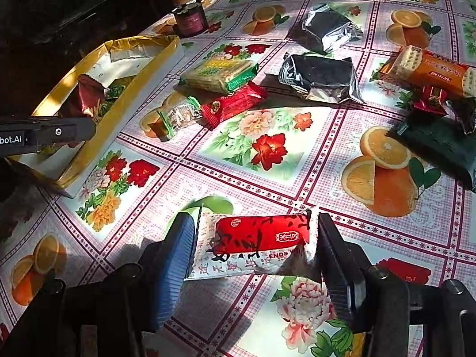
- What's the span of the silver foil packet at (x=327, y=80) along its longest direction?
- Approximately 3.2 in.
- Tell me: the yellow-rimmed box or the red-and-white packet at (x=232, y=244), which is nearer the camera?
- The red-and-white packet.
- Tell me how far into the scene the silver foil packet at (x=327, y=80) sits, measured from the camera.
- Approximately 10.0 in.
